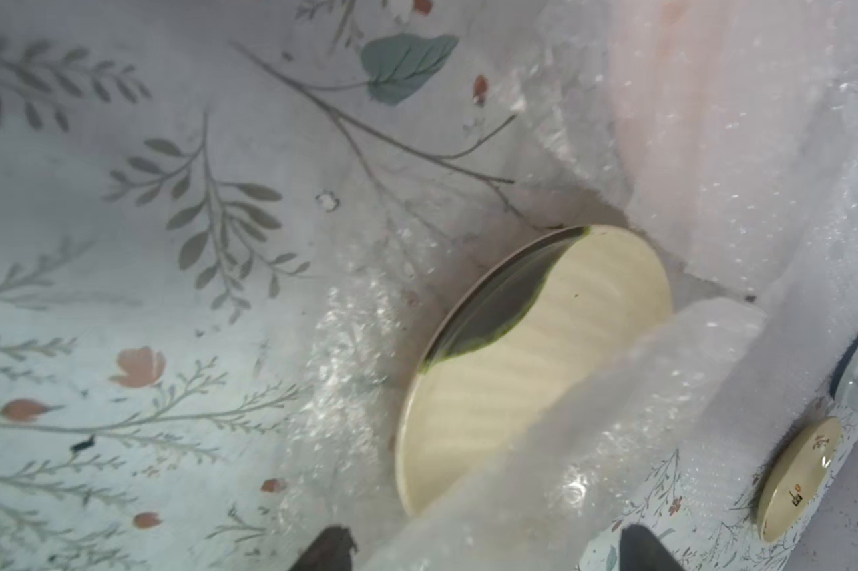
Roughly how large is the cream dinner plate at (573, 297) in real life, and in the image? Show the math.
Physical size ≈ 13.1 cm
Edge pixels: (397, 437), (645, 242)
Size in pixels = √((645 - 397)² + (437 - 242)²) = 315 px
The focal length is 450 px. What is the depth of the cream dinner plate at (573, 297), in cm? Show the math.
Depth = focal length · physical size / size in pixels = 450 · 13.1 / 315 = 18.7 cm
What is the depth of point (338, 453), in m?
0.163
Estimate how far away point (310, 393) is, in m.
0.150
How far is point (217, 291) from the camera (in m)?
0.127
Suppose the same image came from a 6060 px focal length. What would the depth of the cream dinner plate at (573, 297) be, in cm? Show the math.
Depth = focal length · physical size / size in pixels = 6060 · 13.1 / 315 = 252.0 cm
